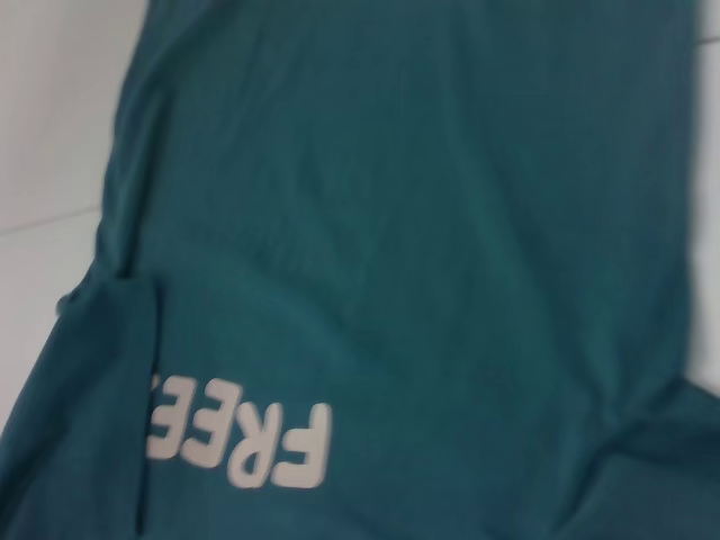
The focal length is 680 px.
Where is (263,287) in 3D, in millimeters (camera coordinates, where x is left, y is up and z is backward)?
(68, -10, -450)

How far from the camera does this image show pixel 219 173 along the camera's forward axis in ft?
1.723

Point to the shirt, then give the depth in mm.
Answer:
(428, 225), 396 mm

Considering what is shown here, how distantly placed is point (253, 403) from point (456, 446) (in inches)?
5.53

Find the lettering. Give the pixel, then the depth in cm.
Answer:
(259, 444), 40.3 cm

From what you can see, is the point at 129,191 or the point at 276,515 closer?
the point at 276,515

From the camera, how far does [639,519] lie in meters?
0.280

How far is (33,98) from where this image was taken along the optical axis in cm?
77.7

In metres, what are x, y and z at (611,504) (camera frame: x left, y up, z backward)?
(-0.102, -0.097, -0.287)

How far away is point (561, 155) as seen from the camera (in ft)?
1.199

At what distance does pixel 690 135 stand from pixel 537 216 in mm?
81

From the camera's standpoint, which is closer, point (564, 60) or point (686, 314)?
point (686, 314)

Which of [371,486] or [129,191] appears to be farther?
[129,191]

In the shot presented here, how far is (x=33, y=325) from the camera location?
59.2cm

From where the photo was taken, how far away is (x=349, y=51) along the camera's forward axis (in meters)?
0.498

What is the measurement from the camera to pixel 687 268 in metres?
0.309

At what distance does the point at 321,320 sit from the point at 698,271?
0.678ft

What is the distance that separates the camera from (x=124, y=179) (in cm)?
59.4

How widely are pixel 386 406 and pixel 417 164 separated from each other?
0.491 ft
